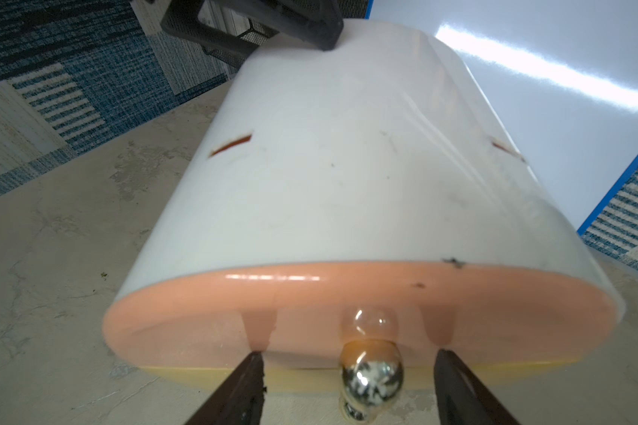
Does the whiteboard at (x=586, y=72) lie left or right of the jaws?
It's right for the whiteboard at (x=586, y=72).
the metal knob at (x=371, y=361) less than 0.32 in from the end effector fingertips
No.
How far in the gripper's pointing direction does the whiteboard at (x=586, y=72) lie beyond the fingertips?
7.5 in in the pointing direction.
